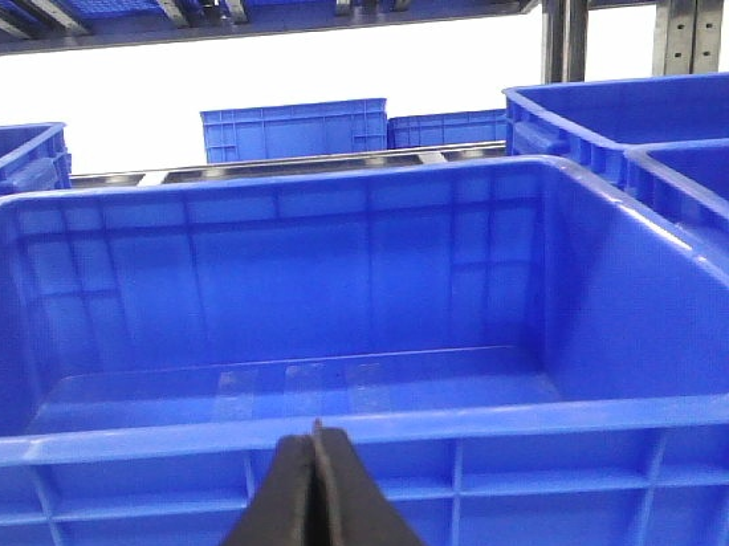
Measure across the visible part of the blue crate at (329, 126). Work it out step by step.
Actual size: about 42.1 cm
Edges: (204, 137), (386, 123)
Size in pixels = sqrt((386 - 204)^2 + (137 - 123)^2) = 183 px
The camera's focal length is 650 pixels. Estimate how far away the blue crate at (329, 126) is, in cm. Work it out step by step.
Distance = focal length * actual size / size in pixels = 650 * 42.1 / 183 = 149.5 cm
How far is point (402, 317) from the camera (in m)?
0.538
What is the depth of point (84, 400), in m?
0.525
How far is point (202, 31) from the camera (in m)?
2.018
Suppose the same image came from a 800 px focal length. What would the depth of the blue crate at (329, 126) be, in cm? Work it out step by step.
Distance = focal length * actual size / size in pixels = 800 * 42.1 / 183 = 184.0 cm
